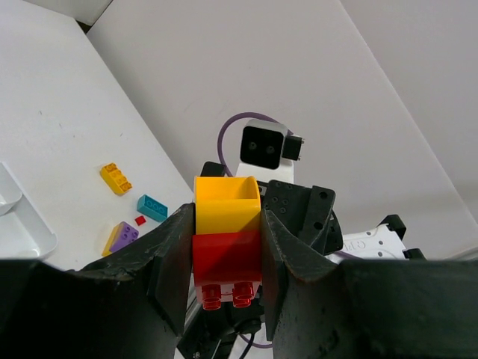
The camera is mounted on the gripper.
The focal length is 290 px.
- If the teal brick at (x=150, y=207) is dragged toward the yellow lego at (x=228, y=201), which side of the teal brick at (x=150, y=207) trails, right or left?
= left
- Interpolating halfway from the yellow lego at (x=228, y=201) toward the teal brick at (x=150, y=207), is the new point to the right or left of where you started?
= left
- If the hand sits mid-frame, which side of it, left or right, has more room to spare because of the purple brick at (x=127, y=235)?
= right
